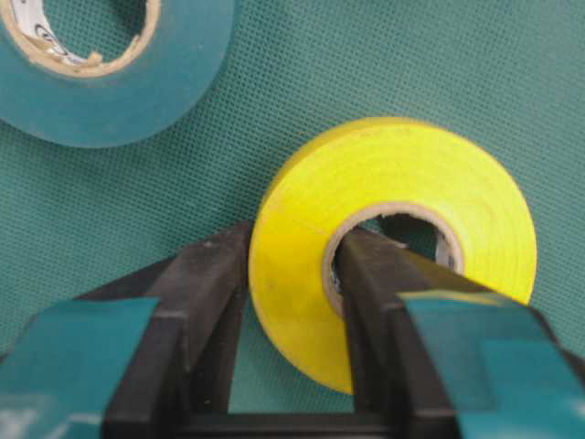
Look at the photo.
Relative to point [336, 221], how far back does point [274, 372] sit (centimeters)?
Approx. 5.1 cm

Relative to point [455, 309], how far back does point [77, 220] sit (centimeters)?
Approx. 8.1 cm

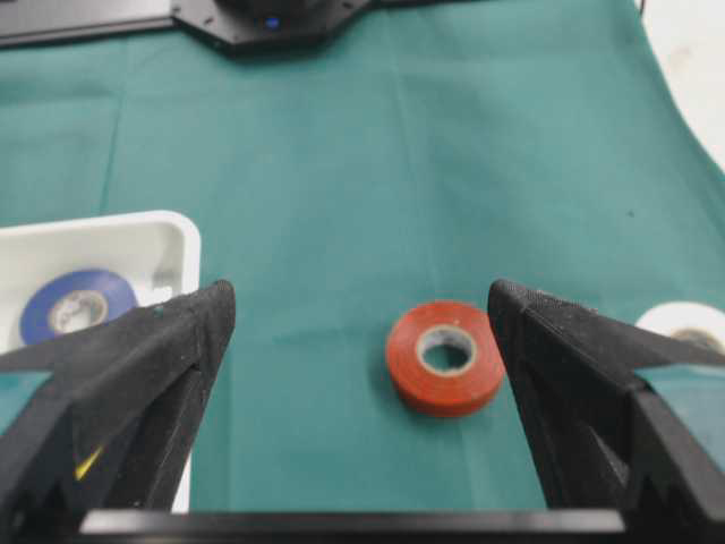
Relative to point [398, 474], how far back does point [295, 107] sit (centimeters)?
Approx. 20.0 cm

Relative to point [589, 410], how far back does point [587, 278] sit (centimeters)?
Approx. 38.4 cm

